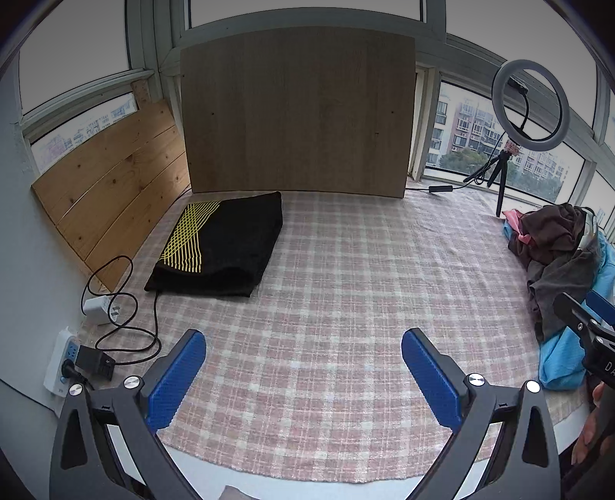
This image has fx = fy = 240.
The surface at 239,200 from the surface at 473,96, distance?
72.6cm
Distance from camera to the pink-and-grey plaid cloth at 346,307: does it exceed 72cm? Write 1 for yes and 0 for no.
0
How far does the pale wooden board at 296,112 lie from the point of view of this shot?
44.7cm
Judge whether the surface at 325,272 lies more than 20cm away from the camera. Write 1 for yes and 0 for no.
1
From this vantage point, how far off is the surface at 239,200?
49.8cm
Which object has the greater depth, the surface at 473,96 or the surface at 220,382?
the surface at 473,96
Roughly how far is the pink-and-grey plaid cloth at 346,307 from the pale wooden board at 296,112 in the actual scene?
41.8cm
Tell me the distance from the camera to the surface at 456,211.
50.7cm
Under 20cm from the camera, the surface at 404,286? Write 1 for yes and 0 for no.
0
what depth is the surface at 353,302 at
34.3cm
